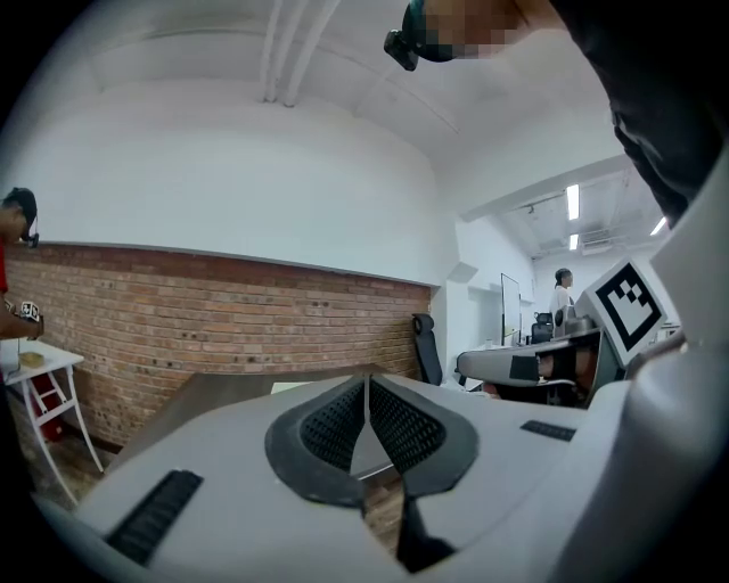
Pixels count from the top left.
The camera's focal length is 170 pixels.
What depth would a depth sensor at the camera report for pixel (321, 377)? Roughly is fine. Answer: about 0.95 metres
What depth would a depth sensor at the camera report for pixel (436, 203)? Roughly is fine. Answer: about 1.74 metres
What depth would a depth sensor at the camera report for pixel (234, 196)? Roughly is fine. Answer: about 0.78 metres
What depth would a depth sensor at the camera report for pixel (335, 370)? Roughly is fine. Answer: about 1.08 metres
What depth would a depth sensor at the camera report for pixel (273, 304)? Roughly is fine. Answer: about 0.98 metres
